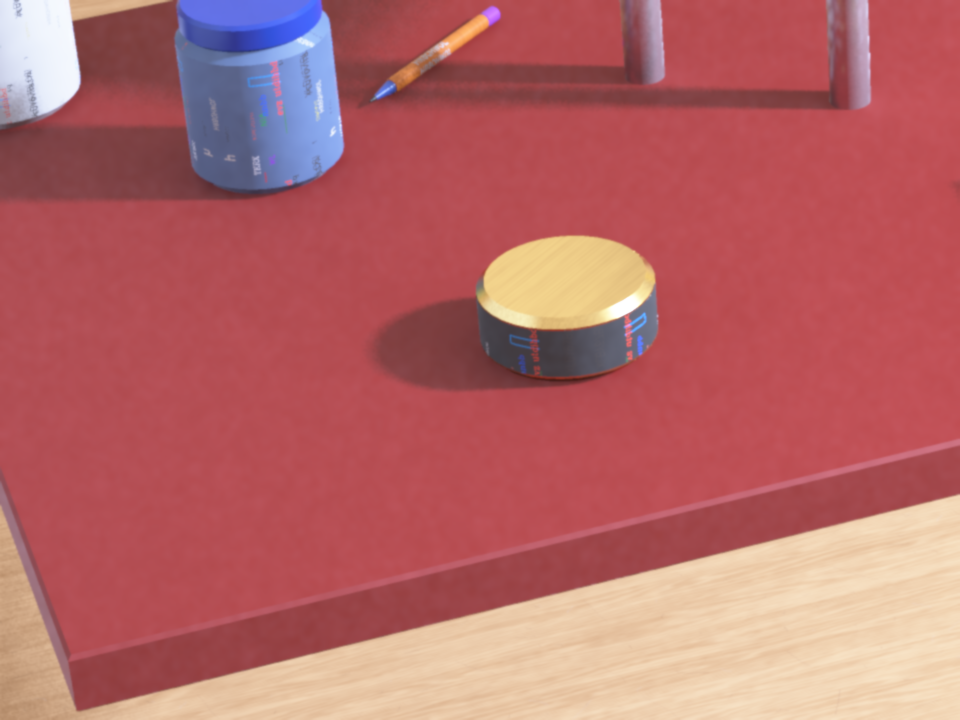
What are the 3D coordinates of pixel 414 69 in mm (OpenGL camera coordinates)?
(-36, 158, -1985)

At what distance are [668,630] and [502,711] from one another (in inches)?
5.89

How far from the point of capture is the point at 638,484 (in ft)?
5.336

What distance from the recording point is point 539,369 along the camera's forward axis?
5.583 feet

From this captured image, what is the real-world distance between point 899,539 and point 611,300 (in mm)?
1093

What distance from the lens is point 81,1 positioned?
3693 mm

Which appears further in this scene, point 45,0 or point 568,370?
point 45,0

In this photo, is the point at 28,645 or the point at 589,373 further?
the point at 28,645

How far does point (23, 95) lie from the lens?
196.7 centimetres

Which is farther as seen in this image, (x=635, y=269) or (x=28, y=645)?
(x=28, y=645)

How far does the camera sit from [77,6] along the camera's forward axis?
3684 millimetres

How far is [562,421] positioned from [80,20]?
1.774 feet

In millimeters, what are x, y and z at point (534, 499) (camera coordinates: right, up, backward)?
(24, -62, -1623)

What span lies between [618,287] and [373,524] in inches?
7.09

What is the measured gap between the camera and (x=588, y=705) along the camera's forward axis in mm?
2601

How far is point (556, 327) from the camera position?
1688mm

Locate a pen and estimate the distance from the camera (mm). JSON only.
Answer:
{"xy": [438, 53], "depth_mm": 2001}

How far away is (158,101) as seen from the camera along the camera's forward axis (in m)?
1.994
